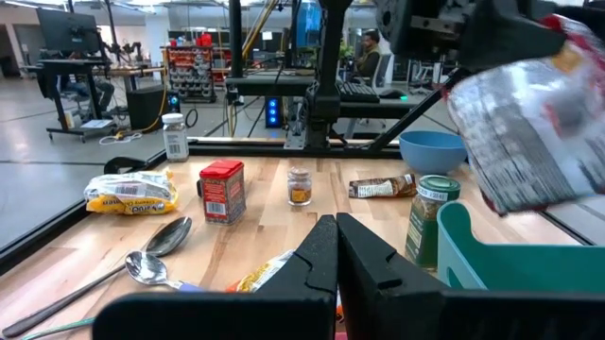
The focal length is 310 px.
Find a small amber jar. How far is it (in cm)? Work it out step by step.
Location: (299, 175)
Endpoints: (299, 167), (299, 205)
Span in the image = 205 - 167 = 38 px
Real span ≈ 6.4 cm
Distance = focal length · real span / span in the image = 310 · 6.4 / 38 = 52.2 cm
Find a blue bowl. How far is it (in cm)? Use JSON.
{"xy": [431, 149], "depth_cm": 61.3}
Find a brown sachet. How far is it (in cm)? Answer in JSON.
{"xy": [395, 187], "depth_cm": 55.1}
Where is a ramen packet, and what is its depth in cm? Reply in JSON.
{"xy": [546, 160], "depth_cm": 18.7}
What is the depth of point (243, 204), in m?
0.49
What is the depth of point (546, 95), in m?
0.19
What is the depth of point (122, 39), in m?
4.31
